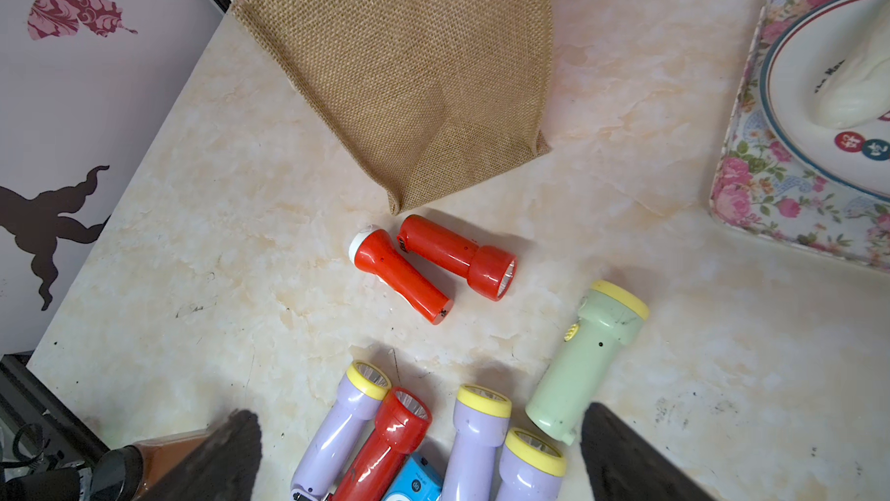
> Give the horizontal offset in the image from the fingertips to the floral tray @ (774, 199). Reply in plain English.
Close to 30.3 cm to the right.
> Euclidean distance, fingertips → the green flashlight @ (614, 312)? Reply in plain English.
22.3 cm from the fingertips.
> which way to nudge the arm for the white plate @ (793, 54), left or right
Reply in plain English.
Right, no doubt.
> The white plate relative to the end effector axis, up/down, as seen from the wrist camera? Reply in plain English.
Estimate: 9.3 cm up.
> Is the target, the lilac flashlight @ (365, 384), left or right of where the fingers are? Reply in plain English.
Going by the photo, left.
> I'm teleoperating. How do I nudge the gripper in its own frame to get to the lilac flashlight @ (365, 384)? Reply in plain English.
Move the gripper 5.2 cm to the left, 15.6 cm down and 15.0 cm forward.
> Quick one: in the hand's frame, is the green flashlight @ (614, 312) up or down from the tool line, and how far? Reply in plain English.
The up/down move of the end effector in its own frame that lines it up with the green flashlight @ (614, 312) is 7.6 cm down.
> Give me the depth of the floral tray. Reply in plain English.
Maybe 28.4 cm.
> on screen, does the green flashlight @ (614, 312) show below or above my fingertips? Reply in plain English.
In the frame, the green flashlight @ (614, 312) is above the fingertips.
